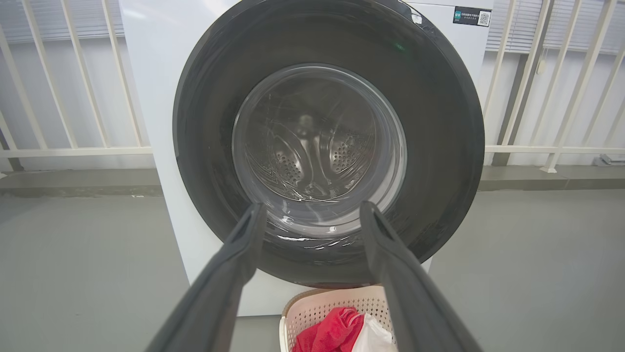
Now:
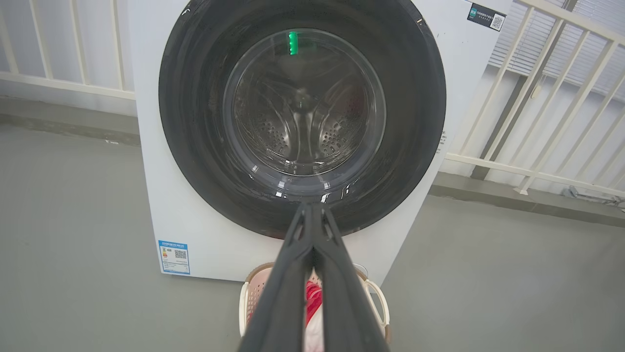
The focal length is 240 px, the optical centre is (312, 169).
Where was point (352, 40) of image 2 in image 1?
[343, 64]
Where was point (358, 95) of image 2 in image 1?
[359, 113]
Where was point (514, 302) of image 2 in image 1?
[568, 290]
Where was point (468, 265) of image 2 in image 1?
[511, 258]
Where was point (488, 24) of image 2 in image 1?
[475, 22]
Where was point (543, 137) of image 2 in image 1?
[559, 110]
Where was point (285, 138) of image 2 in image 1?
[297, 164]
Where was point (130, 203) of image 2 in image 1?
[162, 251]
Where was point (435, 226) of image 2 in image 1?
[466, 223]
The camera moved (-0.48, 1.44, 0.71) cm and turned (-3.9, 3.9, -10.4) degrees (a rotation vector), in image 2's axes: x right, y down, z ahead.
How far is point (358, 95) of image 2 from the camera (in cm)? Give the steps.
Same point in image 1: (359, 113)
Lens distortion: small
Without the rotation = (359, 113) rotated by (3.9, -3.9, 10.4) degrees = (354, 104)
Shift in y = 104 − 95 = 9 px, too small to triangulate
Depth by eye ≈ 41.0 cm
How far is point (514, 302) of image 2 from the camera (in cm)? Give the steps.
Same point in image 1: (568, 290)
Lens distortion: too large to triangulate
Depth by eye ≈ 72.5 cm
